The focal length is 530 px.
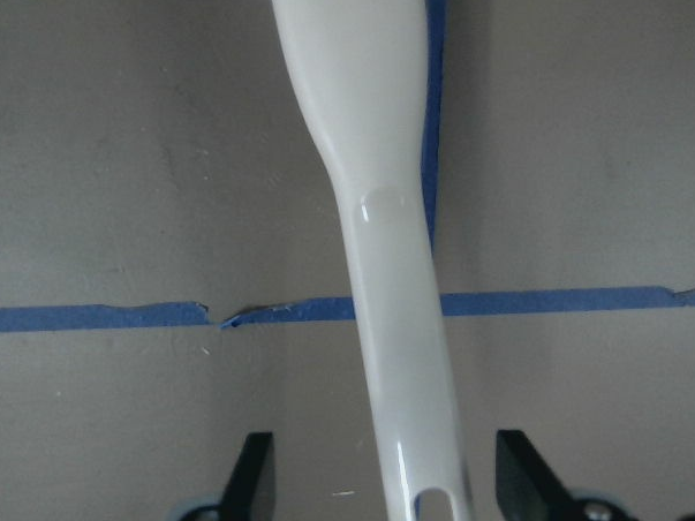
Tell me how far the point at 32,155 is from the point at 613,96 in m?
0.21

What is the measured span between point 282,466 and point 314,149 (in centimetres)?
13.6

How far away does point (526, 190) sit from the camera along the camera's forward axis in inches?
7.94

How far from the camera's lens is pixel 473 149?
19.5 centimetres

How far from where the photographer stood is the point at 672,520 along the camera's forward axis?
0.853 ft

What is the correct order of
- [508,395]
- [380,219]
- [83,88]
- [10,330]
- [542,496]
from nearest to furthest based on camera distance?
[542,496]
[380,219]
[83,88]
[10,330]
[508,395]

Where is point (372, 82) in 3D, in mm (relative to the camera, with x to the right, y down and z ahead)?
(6, -45, 133)

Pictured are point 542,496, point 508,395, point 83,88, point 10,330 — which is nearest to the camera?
point 542,496

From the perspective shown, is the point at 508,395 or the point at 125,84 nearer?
the point at 125,84

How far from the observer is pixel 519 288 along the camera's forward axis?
0.21 meters

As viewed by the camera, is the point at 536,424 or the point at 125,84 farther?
the point at 536,424

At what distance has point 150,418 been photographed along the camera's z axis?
0.718 feet

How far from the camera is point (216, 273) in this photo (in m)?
0.20

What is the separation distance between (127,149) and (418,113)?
0.349ft

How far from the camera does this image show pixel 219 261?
0.20 meters

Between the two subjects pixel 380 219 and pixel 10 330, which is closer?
pixel 380 219

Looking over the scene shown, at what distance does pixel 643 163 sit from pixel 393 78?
12.3 centimetres

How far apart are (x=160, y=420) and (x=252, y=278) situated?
0.07 metres

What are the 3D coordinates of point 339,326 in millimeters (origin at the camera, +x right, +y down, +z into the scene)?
(-3, 27, 213)

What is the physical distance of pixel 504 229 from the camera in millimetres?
206

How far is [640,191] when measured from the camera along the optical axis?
0.21m

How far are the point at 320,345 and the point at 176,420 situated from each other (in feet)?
0.22

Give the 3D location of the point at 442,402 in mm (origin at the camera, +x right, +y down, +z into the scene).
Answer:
(25, 38, 141)
